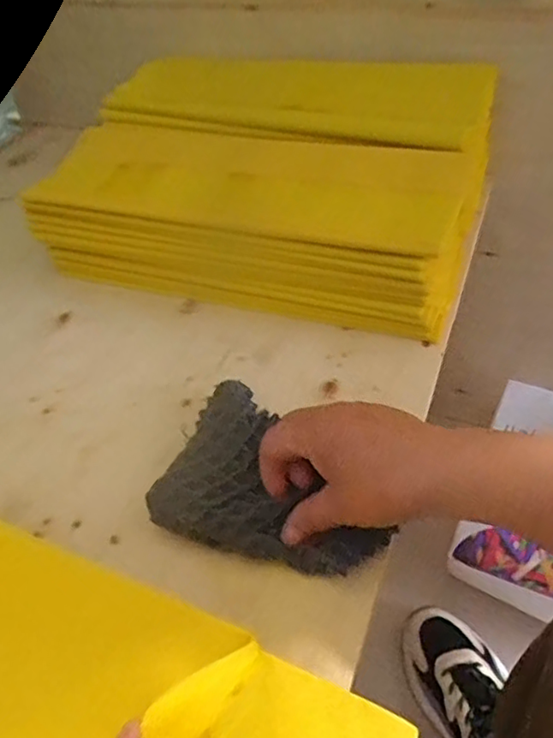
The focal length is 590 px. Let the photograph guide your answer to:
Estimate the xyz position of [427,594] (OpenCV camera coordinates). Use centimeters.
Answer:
(18.9, 28.2, 73.5)

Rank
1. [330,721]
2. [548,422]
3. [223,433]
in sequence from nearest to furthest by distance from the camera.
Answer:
[330,721] < [223,433] < [548,422]

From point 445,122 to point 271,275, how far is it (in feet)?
0.65

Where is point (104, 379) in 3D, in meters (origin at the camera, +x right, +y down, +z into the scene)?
(-0.138, 0.009, 0.474)

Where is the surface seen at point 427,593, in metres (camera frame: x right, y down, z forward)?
(0.189, 0.281, 0.735)

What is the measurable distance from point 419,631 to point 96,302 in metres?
0.51

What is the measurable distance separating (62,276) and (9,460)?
0.21m

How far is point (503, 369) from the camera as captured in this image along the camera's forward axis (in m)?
0.84

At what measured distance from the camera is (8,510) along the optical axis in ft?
1.31

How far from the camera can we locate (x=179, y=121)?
1.943ft

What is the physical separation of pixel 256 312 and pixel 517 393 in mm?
419

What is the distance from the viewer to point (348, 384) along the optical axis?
1.479ft

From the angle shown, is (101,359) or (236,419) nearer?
(236,419)

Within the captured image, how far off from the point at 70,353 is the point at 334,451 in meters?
0.28

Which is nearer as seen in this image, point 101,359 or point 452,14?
point 101,359

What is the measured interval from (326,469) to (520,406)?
1.668ft

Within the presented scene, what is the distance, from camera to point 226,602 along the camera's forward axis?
345mm

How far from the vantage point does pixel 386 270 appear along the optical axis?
435 millimetres

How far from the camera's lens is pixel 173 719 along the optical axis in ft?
0.64

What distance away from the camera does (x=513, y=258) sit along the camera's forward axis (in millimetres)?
711

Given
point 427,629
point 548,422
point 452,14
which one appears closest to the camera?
point 452,14

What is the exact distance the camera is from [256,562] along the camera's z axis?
35.4cm
